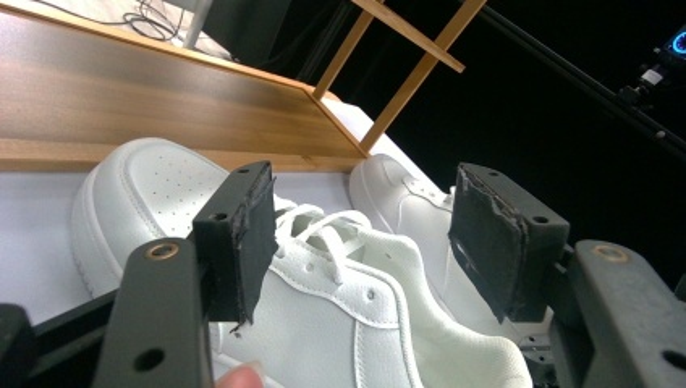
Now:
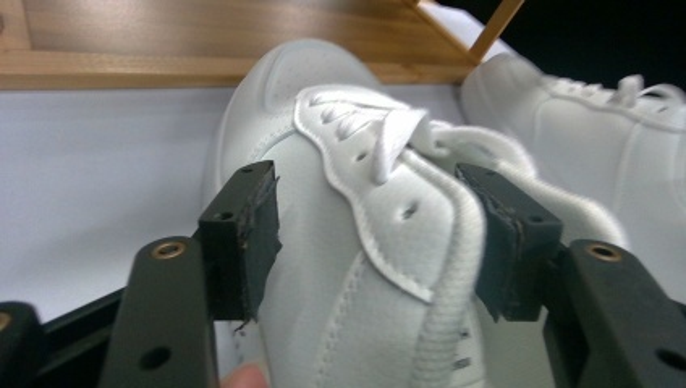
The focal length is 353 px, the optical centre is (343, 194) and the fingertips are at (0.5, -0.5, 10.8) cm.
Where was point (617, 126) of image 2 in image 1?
[447, 222]
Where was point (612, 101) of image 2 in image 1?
[445, 202]
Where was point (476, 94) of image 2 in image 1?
[359, 184]
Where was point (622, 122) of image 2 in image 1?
[450, 218]
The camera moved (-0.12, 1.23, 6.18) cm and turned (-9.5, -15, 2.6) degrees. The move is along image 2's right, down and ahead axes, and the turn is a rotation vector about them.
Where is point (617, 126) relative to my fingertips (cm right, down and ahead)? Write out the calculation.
In image 1: (447, 222)
Lens distortion: small
Without the rotation = (447, 222) rotated by (9.5, 15, -2.6) degrees = (559, 155)
Disparity in x = 559 − 617 = -58 px
Pixels from centre = 559 − 343 = 216 px
Depth = (focal length × move right − pixels from centre × move ahead) ÷ disparity = (353 × (-0.12) − 216 × 6.18) ÷ (-58) = (-42.36 − 1334.88) ÷ (-58) = -1377.24 ÷ (-58) = 23.7 cm
Right of the camera ≈ 18.7 cm
Down from the camera ≈ -4.6 cm
From the fingertips = (right, down, depth) − fingertips = (18.7, -4.6, 23.7) − (0.5, -0.5, 10.8) = (18.2, -4.1, 12.9) cm
Between the fingers? no
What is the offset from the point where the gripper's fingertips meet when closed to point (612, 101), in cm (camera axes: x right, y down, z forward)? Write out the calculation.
In image 1: (445, 202)
Lens distortion: small
Without the rotation = (445, 202) rotated by (9.5, 15, -2.6) degrees = (557, 133)
Disparity in x = 557 − 612 = -55 px
Pixels from centre = 557 − 343 = 214 px
Depth = (focal length × move right − pixels from centre × move ahead) ÷ disparity = (353 × (-0.12) − 214 × 6.18) ÷ (-55) = (-42.36 − 1322.52) ÷ (-55) = -1364.88 ÷ (-55) = 24.8 cm
Right of the camera ≈ 19.2 cm
Down from the camera ≈ -6.6 cm
From the fingertips = (right, down, depth) − fingertips = (19.2, -6.6, 24.8) − (0.5, -0.5, 10.8) = (18.7, -6.1, 14.0) cm
Between the fingers? no
